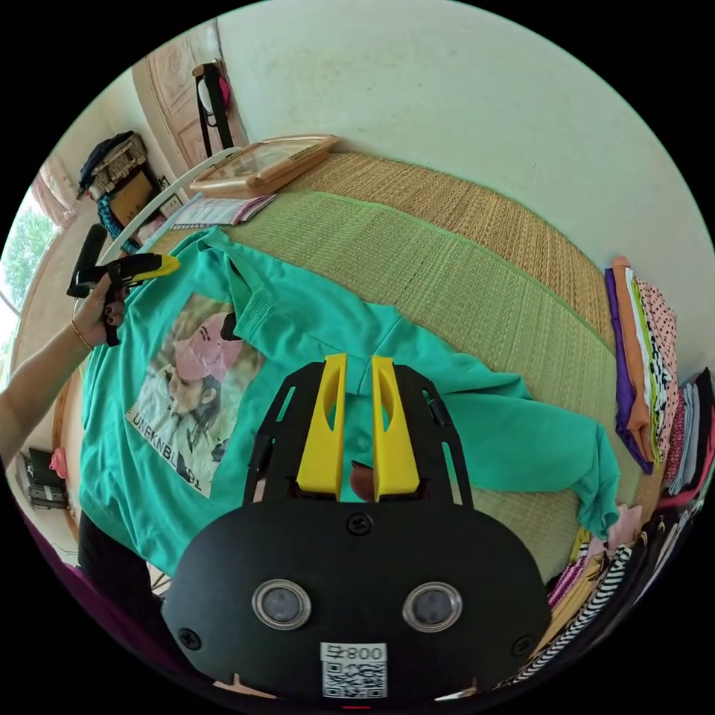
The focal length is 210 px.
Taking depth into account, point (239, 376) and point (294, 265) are 165 millimeters apart.
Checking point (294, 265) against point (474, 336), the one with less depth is point (474, 336).
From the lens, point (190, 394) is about 207 millimeters away.
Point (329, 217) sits 295 millimeters from the camera.
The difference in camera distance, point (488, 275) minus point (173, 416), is 52 millimeters.
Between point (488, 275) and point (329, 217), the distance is 264 millimeters.
